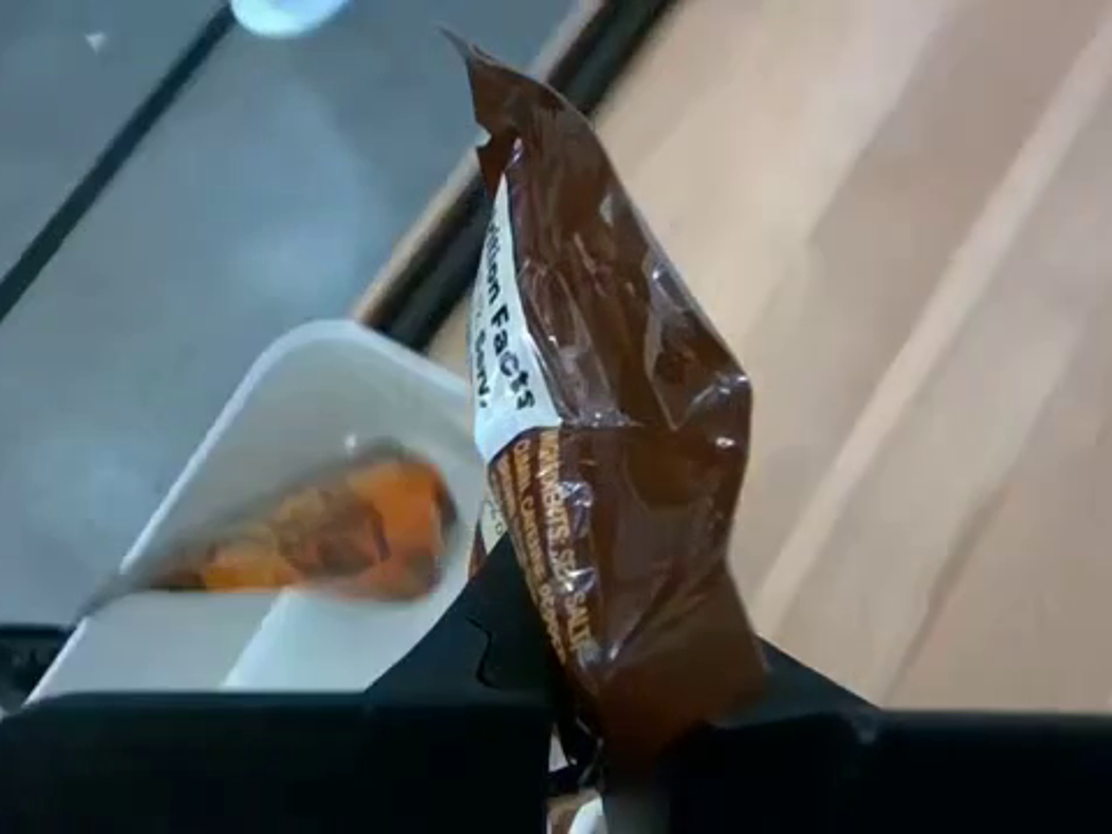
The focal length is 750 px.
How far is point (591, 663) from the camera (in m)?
0.07
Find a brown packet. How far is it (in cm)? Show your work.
Position in the image: (608, 374)
Opposite edges: (475, 408), (748, 387)
Size in the image = sqrt((748 - 475)^2 + (408 - 387)^2) = 274 px
Actual size: about 2.9 cm
Depth = focal length * actual size / size in the image = 750 * 2.9 / 274 = 7.9 cm
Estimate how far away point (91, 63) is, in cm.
166.9
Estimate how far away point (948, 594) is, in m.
0.23
